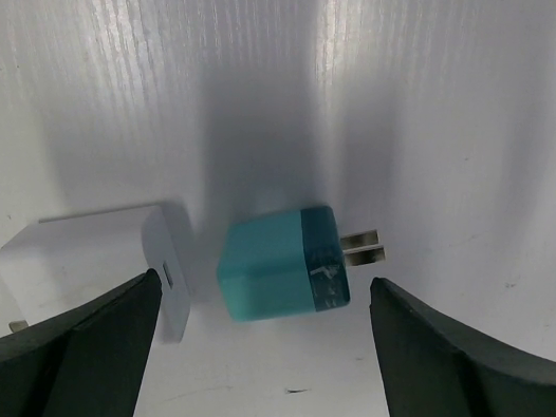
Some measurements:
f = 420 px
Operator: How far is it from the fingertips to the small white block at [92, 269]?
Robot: 2.5 in
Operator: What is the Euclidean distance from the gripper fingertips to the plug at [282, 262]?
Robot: 0.5 in
